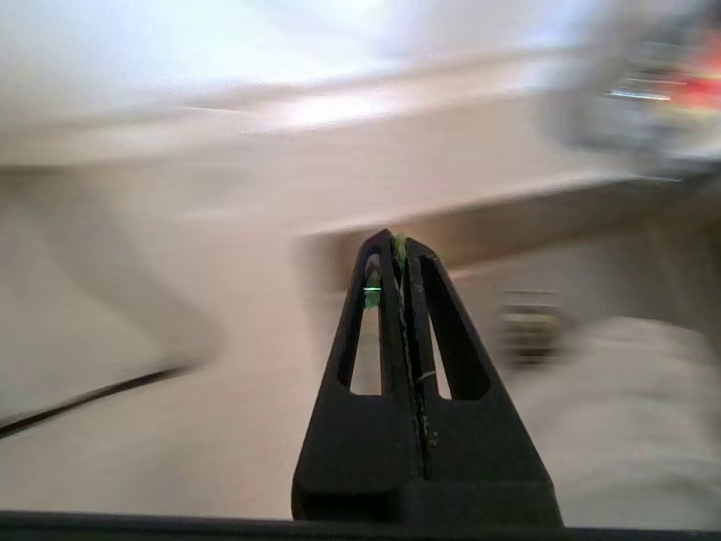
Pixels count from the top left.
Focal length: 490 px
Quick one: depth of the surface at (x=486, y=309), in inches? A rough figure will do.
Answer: 26in
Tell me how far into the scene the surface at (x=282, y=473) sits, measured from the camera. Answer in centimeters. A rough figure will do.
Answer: 35cm
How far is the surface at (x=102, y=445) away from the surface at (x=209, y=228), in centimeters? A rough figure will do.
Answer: 18cm
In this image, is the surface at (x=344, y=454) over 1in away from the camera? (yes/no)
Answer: Yes
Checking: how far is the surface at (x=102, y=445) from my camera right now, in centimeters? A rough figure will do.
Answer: 34cm
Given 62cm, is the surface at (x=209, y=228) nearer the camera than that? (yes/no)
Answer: Yes
